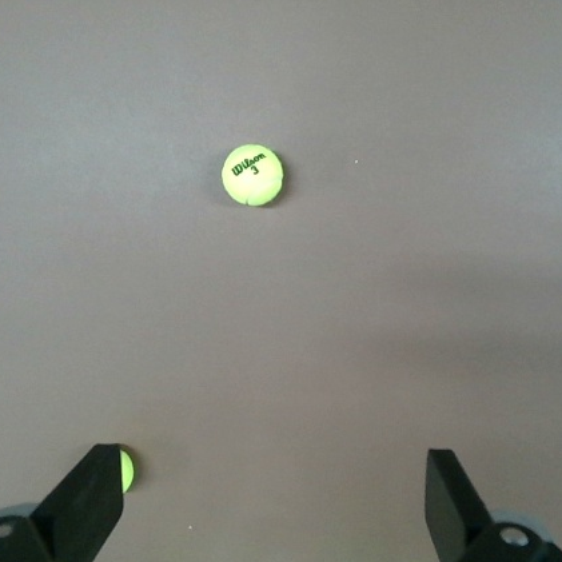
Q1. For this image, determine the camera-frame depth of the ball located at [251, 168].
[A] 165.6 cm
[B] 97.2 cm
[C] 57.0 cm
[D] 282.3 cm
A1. [C] 57.0 cm

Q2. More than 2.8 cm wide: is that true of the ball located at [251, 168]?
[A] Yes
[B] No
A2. [A] Yes

